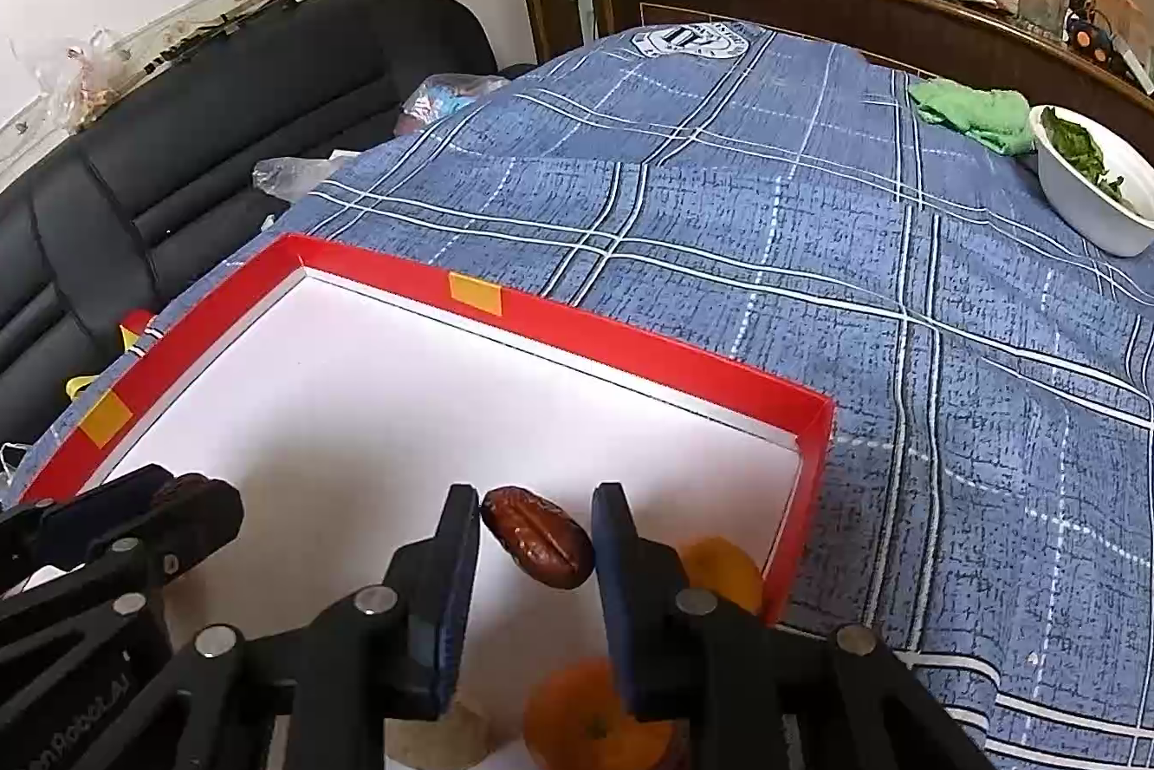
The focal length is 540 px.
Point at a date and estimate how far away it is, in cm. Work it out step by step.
Location: (538, 547)
Edges: (513, 560), (563, 510)
Span in the image = sqrt((563 - 513)^2 + (560 - 510)^2) = 71 px
Real span ≈ 1.5 cm
Depth = focal length * real span / span in the image = 540 * 1.5 / 71 = 11.4 cm
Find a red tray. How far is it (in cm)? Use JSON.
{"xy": [789, 421], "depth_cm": 14.6}
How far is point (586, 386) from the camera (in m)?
0.181
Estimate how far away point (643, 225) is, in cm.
24.8
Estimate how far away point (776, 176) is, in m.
0.265
